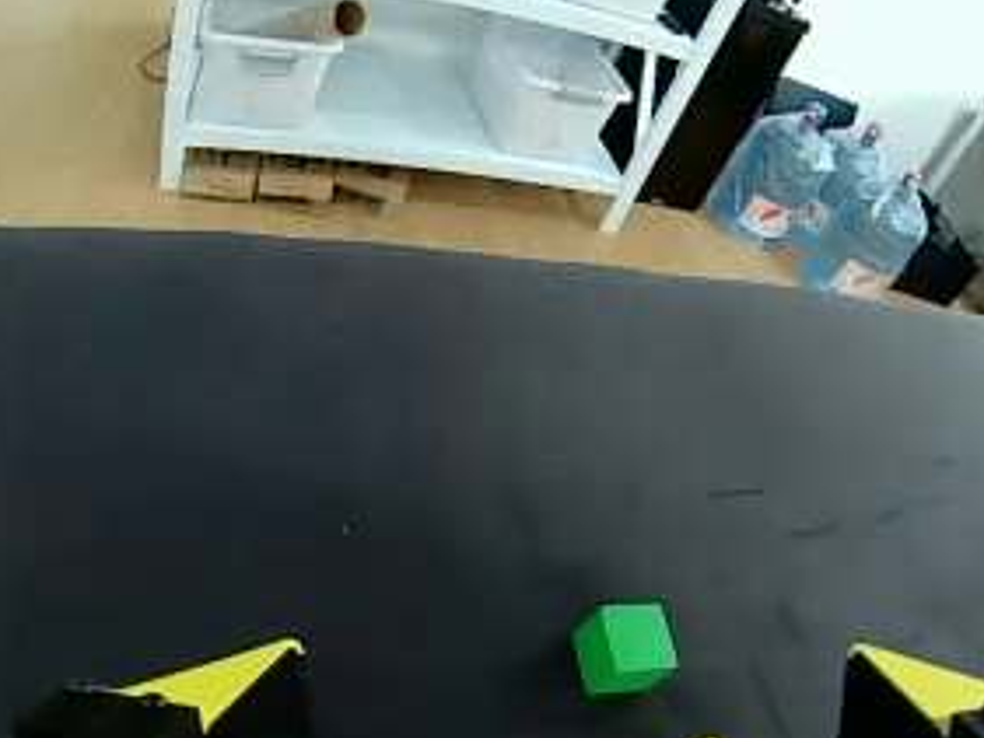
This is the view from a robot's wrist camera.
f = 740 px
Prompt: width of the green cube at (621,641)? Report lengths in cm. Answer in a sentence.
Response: A gripper closing on the green cube at (621,641) needs an opening of about 3.8 cm.

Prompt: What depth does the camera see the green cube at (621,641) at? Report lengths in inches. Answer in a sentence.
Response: The distance from the camera to the green cube at (621,641) is 11.3 in.

